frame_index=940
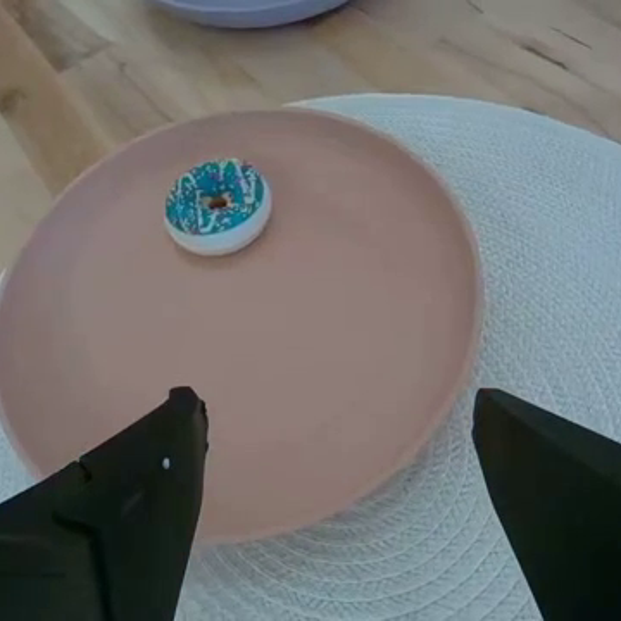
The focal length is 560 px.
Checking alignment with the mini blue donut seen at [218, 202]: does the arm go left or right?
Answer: Left
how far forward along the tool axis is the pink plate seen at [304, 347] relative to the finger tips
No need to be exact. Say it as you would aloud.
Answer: Eleven centimetres
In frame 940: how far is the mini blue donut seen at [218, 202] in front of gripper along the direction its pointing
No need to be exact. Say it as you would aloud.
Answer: Fifteen centimetres
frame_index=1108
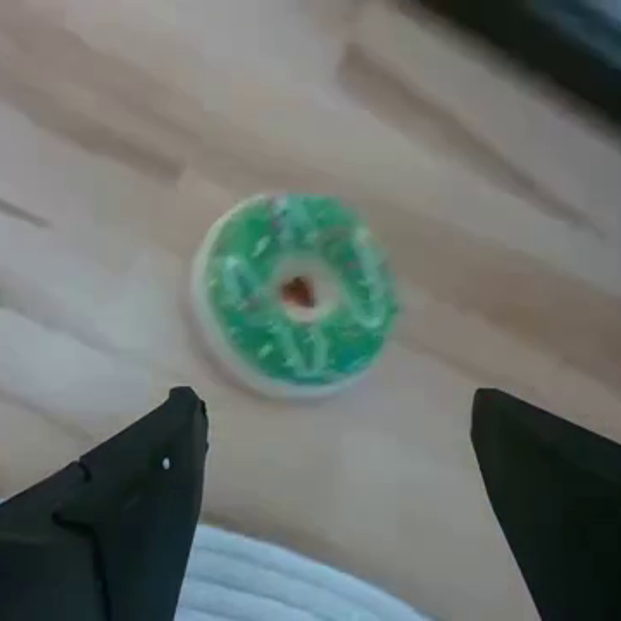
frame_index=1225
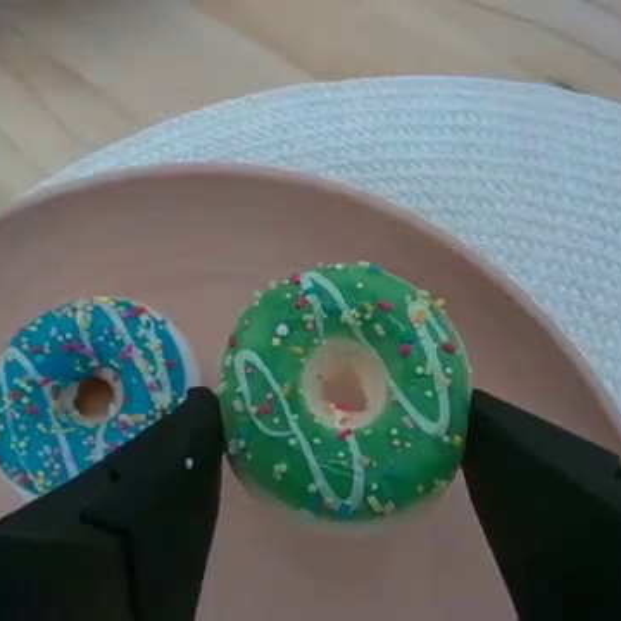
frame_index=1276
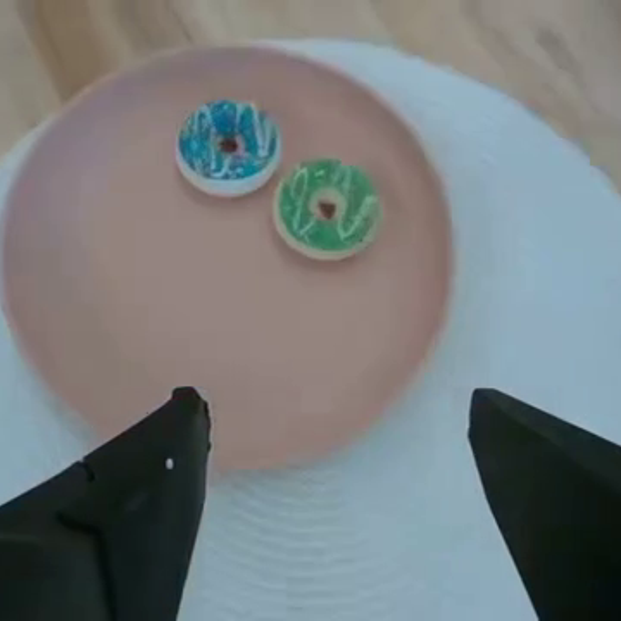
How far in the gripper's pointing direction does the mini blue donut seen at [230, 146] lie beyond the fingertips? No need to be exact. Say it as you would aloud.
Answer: Seventeen centimetres
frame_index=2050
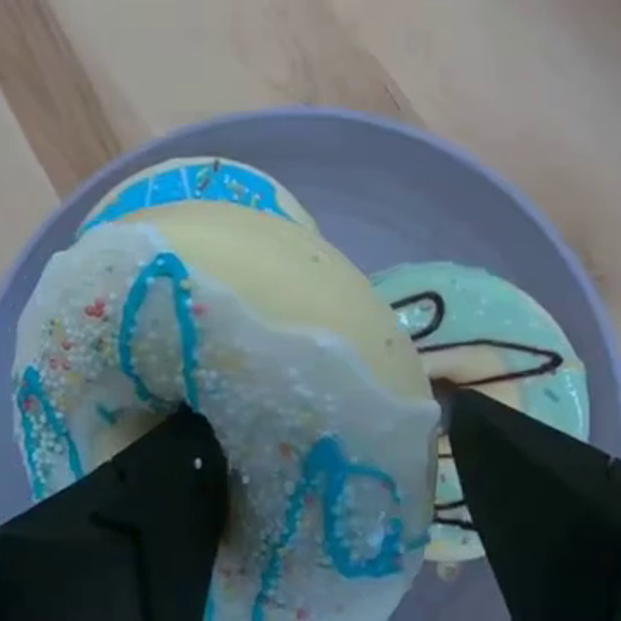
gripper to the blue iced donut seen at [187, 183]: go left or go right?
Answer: Left
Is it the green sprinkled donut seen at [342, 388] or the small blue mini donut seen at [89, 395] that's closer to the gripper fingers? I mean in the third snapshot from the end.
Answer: The green sprinkled donut
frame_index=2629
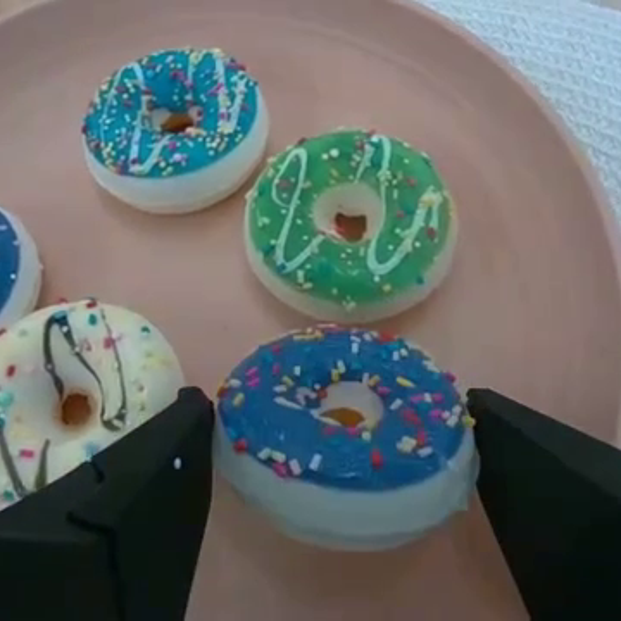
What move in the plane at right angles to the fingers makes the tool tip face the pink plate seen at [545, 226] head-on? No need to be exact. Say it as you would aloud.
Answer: Five centimetres to the right; three centimetres up
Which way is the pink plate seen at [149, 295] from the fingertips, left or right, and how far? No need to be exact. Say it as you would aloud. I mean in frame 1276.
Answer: Seven centimetres to the left
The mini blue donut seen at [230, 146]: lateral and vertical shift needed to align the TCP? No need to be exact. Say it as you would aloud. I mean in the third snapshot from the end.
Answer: Three centimetres to the left; four centimetres up
